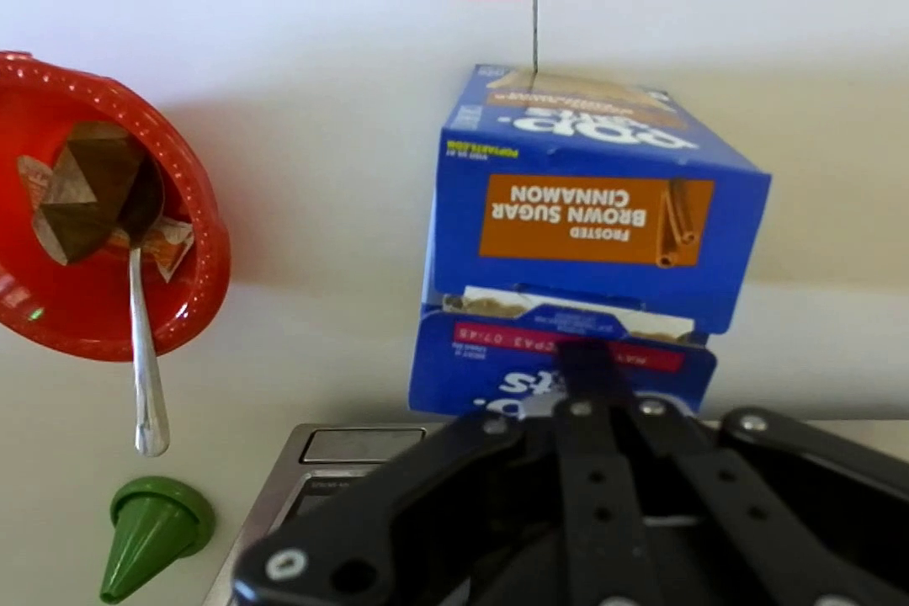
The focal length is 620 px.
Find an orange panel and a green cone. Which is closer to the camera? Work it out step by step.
Orange panel: pixel (597, 220), depth ≈ 16.3 cm
Green cone: pixel (156, 528), depth ≈ 41.2 cm
Depths: 16.3 < 41.2
Closer to the camera: orange panel
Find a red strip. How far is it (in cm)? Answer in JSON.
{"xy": [501, 337], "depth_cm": 17.8}
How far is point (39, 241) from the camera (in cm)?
30.1
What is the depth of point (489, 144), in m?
0.16
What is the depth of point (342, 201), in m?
0.32
